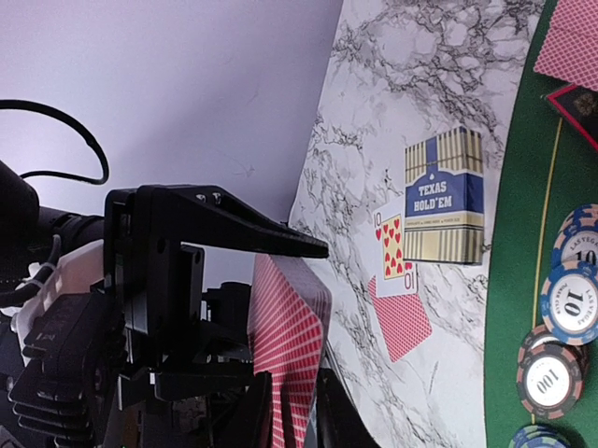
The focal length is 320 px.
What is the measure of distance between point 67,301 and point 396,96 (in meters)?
0.310

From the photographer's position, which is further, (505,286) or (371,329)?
(371,329)

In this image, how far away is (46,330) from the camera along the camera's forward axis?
71 millimetres

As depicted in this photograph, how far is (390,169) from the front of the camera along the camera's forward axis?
0.979ft

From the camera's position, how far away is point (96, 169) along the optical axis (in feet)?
1.671

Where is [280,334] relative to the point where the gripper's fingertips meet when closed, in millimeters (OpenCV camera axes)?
(-5, -11, 18)

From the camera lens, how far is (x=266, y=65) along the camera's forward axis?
0.489 m

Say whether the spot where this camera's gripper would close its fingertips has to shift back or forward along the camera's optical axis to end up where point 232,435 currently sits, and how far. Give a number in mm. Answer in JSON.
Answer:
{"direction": "back", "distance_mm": 34}

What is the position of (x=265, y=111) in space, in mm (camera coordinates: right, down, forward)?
(-44, -189, 532)

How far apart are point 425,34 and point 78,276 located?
0.316 meters

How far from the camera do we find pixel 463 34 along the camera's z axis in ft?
0.649

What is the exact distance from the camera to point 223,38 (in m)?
0.451

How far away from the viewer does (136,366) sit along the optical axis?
145 millimetres

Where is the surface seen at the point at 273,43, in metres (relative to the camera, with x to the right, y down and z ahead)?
(-0.030, -0.291, 0.470)

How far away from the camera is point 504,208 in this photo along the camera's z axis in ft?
0.551

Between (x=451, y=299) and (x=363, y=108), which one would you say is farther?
(x=363, y=108)

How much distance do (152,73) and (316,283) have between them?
1.618 feet

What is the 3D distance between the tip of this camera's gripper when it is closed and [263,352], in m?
0.045

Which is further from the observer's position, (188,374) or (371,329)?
(371,329)

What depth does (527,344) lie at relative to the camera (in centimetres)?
12.8

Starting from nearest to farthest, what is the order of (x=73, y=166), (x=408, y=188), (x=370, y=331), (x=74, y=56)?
1. (x=408, y=188)
2. (x=370, y=331)
3. (x=74, y=56)
4. (x=73, y=166)

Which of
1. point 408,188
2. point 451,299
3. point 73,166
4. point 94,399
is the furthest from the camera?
point 73,166

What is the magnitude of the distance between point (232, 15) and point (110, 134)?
0.942 ft

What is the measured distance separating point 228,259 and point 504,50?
0.622 m

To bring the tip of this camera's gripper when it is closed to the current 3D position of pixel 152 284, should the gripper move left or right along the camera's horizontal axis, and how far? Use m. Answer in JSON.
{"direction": "left", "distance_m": 0.064}

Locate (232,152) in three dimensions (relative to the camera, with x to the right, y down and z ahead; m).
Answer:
(-0.106, -0.123, 0.559)
